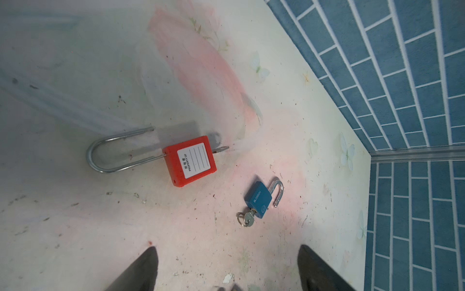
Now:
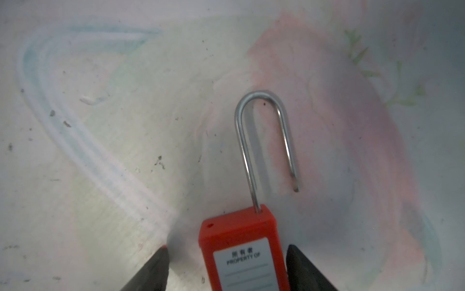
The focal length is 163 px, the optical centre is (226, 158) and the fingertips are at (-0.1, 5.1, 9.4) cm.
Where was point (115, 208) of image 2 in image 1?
[102, 137]
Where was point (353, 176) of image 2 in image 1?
[219, 85]
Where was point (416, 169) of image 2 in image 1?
[239, 77]
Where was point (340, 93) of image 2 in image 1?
[198, 47]
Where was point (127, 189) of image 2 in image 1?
[106, 123]
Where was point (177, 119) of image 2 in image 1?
[121, 71]
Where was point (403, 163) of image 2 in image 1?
[234, 76]
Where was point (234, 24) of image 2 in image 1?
[132, 14]
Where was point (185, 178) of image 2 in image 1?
[141, 105]
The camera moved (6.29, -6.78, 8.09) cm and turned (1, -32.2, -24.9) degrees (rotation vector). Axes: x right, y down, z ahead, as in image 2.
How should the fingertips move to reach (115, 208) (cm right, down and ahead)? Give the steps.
Same point in image 1: (102, 137)
Lens distortion: small
Without the rotation = (102, 137) rotated by (-1, 32.2, 24.9) degrees = (224, 120)
Parallax in x = 224 - 115 = 109 px
Pixels from centre = 224 - 226 = -2 px
Depth = (focal length * move right - pixels from centre * move ahead) / parallax = (163 * 6.29 - (-2) * 8.09) / 109 = (1025.27 - (-16.18)) / 109 = 1041.45 / 109 = 9.6 cm
Right of the camera ~ -6.5 cm
Down from the camera ~ 2.7 cm
Offset = (right, down, depth) - fingertips = (-6.5, 2.7, 9.6) - (-0.1, 5.1, 9.4) = (-6.4, -2.4, 0.2) cm
If I closed now, would that point be between the fingertips? no
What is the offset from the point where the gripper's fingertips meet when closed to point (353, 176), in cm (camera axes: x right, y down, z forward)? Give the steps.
Same point in image 1: (219, 85)
Lens distortion: small, but non-square pixels can throw off triangulation
Estimated depth ~ 10.0 cm
Right of the camera ~ 7.9 cm
Down from the camera ~ 1.0 cm
Offset = (right, down, depth) - fingertips = (7.9, 1.0, 10.0) - (-0.1, 5.1, 9.4) = (8.0, -4.1, 0.6) cm
If I closed now, would that point be between the fingertips? no
